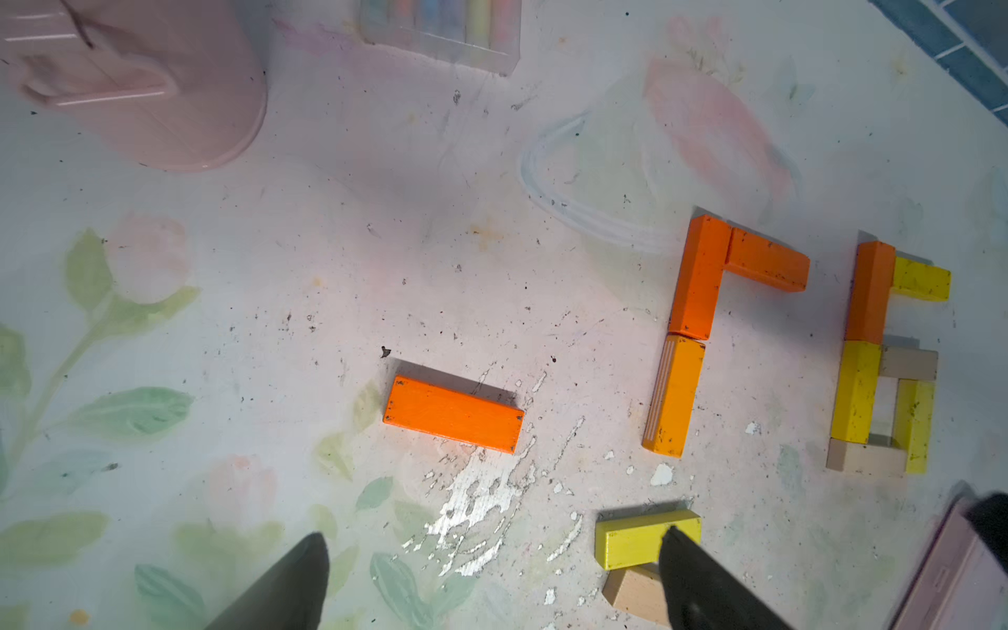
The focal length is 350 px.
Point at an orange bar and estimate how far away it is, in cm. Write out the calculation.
Position in the image: (761, 261)
Edge pixels: (760, 282), (774, 243)
Size in pixels = sqrt((774 - 760)^2 + (282 - 243)^2) = 41 px
Physical size: about 3.3 cm
Distance = focal length * physical size / size in pixels = 350 * 3.3 / 41 = 28.2 cm
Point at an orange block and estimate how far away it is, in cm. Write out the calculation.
Position in the image: (425, 408)
Edge pixels: (389, 398), (518, 434)
Size in pixels = sqrt((518 - 389)^2 + (434 - 398)^2) = 134 px
Physical size: about 8.8 cm
Distance = focal length * physical size / size in pixels = 350 * 8.8 / 134 = 23.0 cm
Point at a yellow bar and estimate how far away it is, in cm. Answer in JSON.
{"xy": [628, 539], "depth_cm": 26.8}
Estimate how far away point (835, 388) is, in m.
0.341
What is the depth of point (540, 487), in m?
0.261
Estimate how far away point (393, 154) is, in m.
0.226
